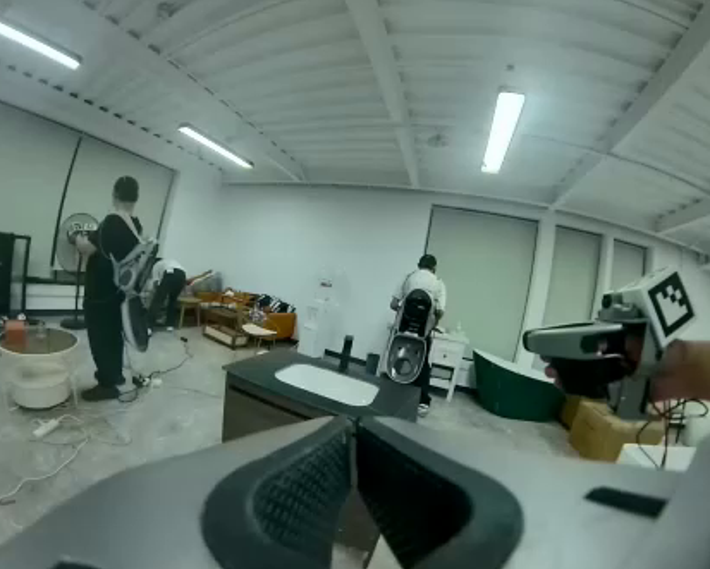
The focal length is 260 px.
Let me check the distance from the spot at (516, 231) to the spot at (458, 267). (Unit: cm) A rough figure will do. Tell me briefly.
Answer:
Between the spot at (516, 231) and the spot at (458, 267), the distance is 100 centimeters.
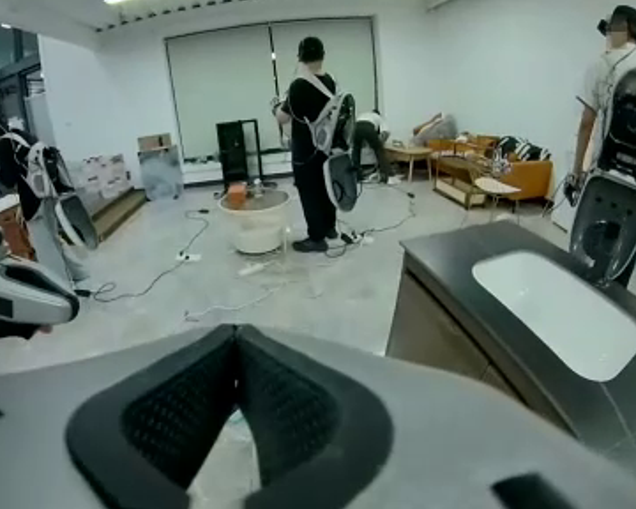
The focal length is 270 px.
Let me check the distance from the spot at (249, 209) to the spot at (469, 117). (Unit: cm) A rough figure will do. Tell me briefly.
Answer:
Between the spot at (249, 209) and the spot at (469, 117), the distance is 373 centimeters.
